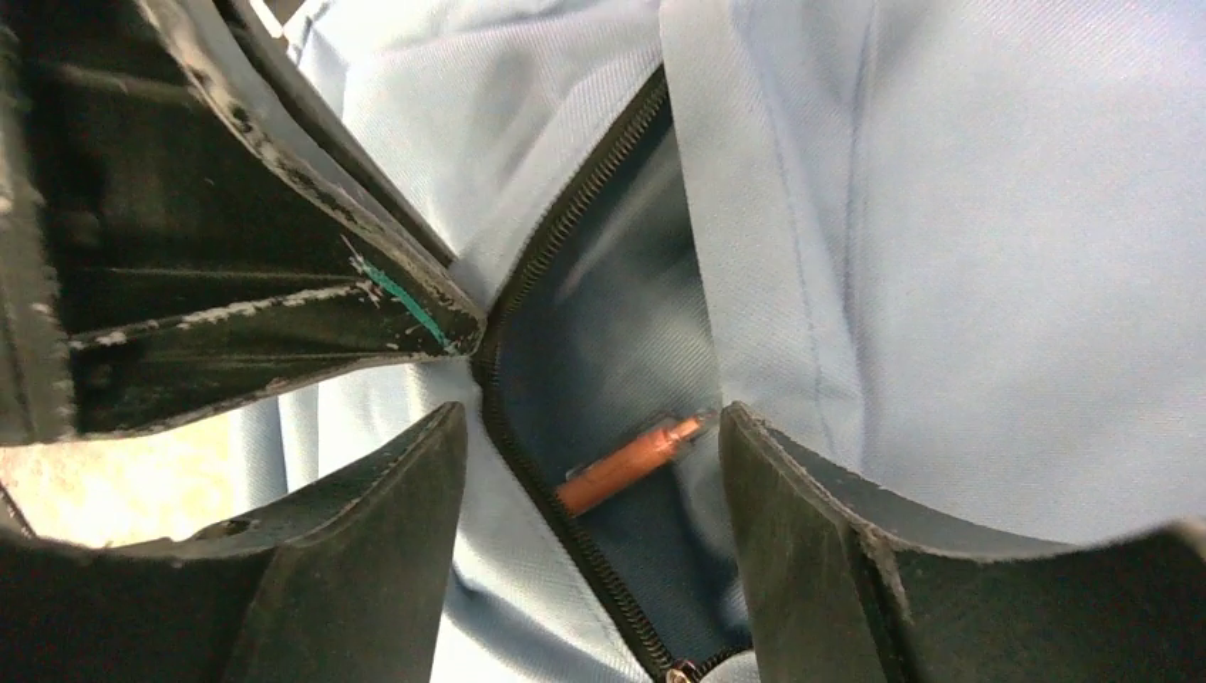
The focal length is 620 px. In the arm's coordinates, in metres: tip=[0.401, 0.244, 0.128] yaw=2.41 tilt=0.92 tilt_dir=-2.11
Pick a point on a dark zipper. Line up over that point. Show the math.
Dark zipper: pixel (650, 100)
Where the gripper would land: (623, 400)
Error right in the picture ≈ 0.015 m
Error up in the picture ≈ 0.071 m
Picture right, in the arm's axes = (cos(yaw), sin(yaw)) = (cos(2.41), sin(2.41)) = (-0.744, 0.668)
Picture up, in the arm's axes = (-sin(yaw), cos(yaw)) = (-0.668, -0.744)
Move = error right × picture right + error up × picture up = 0.015 × (-0.744, 0.668) + 0.071 × (-0.668, -0.744) = (-0.059, -0.043) m
New position = tip + move = (0.401, 0.244) + (-0.059, -0.043) = (0.342, 0.201) m
Distance to move = √((-0.059)² + (-0.043)²) = 0.073 m
Lined up before the move (within 0.02 m)? 0.073 ≥ 0.02, so no
